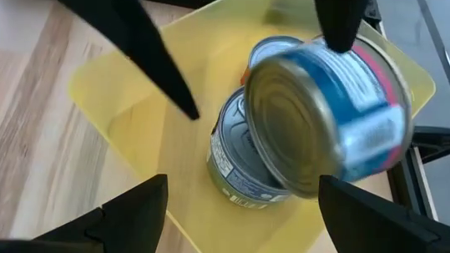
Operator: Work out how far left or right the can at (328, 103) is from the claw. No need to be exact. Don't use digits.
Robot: four centimetres right
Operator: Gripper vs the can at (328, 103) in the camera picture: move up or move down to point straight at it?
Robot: up
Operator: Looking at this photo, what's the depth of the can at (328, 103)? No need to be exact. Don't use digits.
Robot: eleven centimetres
